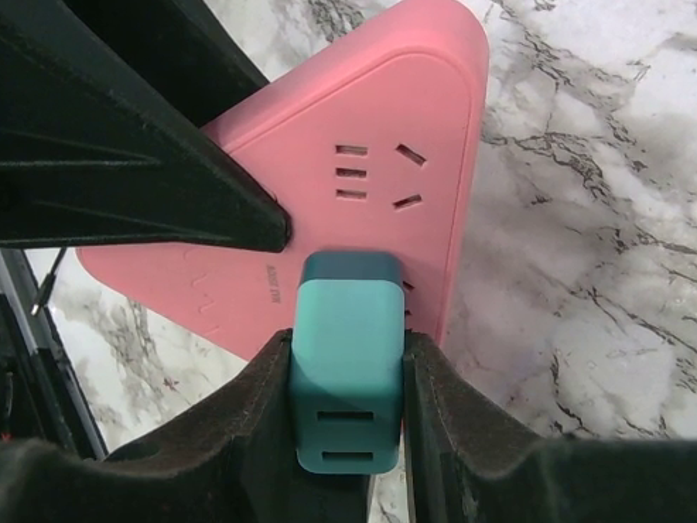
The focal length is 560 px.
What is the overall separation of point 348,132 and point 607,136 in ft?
0.387

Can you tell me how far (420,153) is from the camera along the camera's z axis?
12.7 cm

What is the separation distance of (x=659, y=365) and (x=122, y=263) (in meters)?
0.172

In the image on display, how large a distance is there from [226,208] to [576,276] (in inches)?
5.01

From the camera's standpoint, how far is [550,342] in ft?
0.650

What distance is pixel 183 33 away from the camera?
0.150 m

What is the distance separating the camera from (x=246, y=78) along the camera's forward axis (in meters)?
0.157

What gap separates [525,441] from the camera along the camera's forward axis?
0.074m

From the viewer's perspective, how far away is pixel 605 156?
0.643 ft

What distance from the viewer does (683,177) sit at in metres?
0.179

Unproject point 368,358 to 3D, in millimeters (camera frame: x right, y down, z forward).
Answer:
(4, 21, 121)

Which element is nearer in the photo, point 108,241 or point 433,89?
point 433,89

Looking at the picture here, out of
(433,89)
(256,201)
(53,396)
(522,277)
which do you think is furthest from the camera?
(53,396)

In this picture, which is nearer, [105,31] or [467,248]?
[105,31]

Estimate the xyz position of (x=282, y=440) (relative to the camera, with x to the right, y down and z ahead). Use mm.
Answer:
(-14, 38, 118)

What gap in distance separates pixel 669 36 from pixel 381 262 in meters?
0.140

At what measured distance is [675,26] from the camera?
18.8 centimetres

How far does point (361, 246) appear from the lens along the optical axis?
5.84 inches

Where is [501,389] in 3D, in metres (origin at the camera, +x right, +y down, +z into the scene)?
(0.058, 0.049, 0.207)

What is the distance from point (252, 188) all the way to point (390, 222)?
35mm

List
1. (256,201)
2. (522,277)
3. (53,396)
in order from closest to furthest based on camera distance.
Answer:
(256,201), (522,277), (53,396)

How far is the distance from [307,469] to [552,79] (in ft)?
0.560

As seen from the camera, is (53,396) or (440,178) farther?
(53,396)
